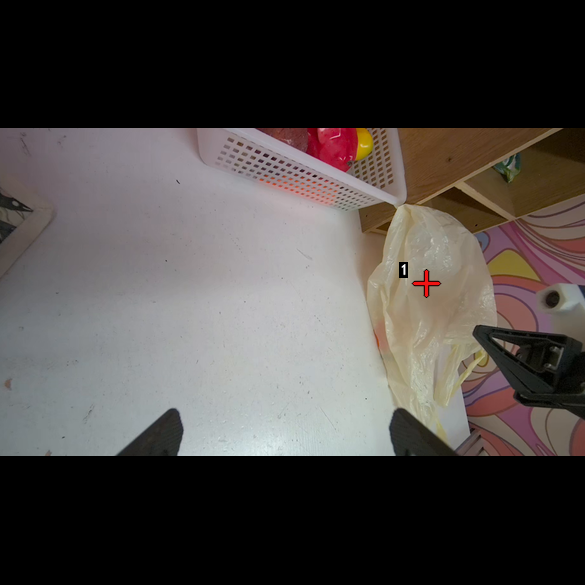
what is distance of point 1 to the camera 35.8 cm
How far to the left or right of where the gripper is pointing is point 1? right by 23.6 cm
